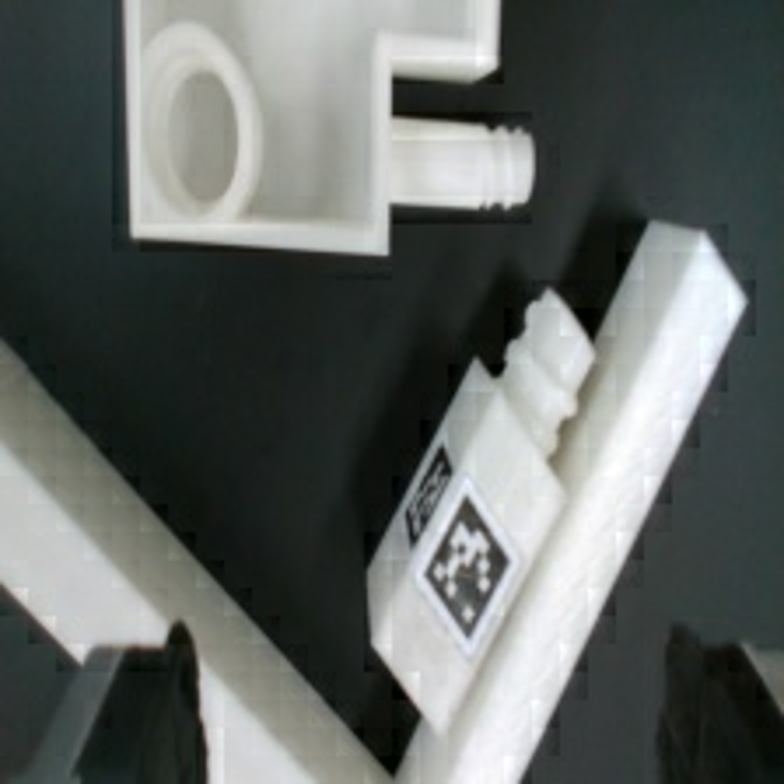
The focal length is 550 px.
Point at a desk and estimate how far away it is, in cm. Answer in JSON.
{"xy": [666, 141], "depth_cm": 19.7}
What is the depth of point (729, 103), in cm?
19.8
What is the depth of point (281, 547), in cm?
19.9
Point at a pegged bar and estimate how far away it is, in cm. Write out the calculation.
Location: (526, 456)
Edge pixels: (415, 473), (543, 537)
Size in the image = √((543 − 415)² + (537 − 473)²) = 143 px
Real size ≈ 4.6 cm
Depth = focal length × real size / size in the image = 550 × 4.6 / 143 = 17.7 cm
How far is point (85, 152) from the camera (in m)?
0.177
